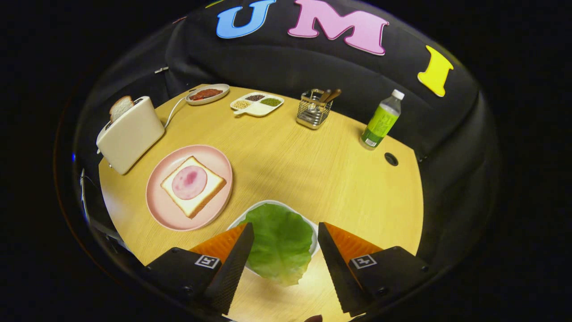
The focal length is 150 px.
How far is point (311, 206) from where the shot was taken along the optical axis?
260 mm

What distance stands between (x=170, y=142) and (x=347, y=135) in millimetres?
543

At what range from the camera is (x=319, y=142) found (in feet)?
1.228

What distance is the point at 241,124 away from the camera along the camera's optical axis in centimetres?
39.5

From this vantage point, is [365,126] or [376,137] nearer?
[376,137]

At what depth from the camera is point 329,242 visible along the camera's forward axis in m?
0.102

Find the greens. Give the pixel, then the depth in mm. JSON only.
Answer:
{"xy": [279, 241], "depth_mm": 192}

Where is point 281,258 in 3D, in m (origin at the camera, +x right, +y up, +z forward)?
(-0.012, -0.152, 0.173)

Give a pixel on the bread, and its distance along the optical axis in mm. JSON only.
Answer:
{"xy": [193, 185], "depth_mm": 219}

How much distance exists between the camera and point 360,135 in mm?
424

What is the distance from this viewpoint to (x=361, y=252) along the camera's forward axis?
3.04 inches

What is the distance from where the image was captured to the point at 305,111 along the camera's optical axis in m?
0.374

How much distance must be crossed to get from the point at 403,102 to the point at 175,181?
28.86 inches

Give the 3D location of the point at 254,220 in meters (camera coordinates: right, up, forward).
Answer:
(-0.055, -0.096, 0.211)

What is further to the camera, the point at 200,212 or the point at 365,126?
the point at 365,126

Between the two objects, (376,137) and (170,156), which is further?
(376,137)

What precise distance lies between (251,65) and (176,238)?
74.3 centimetres

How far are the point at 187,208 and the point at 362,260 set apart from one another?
0.841 ft

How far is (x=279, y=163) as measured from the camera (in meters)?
0.318
